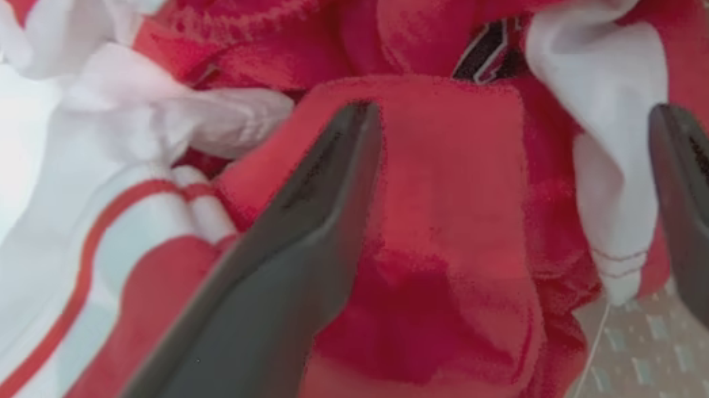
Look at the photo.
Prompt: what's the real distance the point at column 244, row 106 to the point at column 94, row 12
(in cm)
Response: 3.7

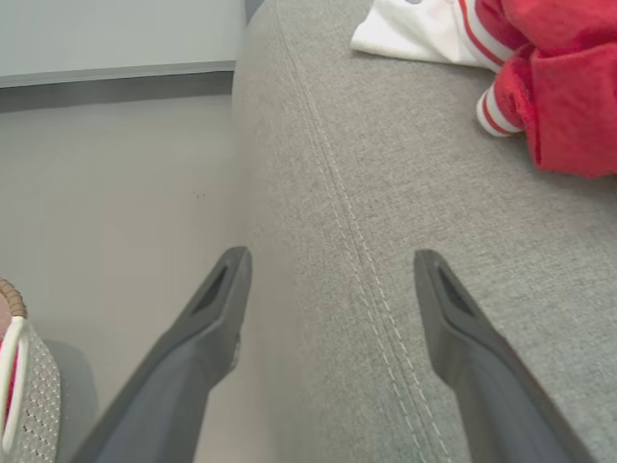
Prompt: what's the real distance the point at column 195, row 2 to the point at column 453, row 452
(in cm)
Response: 71.5

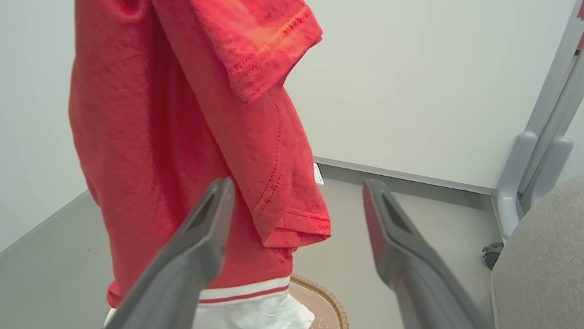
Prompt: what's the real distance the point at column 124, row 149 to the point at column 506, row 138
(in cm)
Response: 77.6

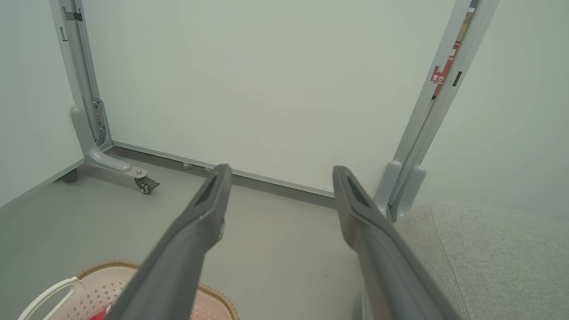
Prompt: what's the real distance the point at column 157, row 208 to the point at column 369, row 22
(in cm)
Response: 76.9

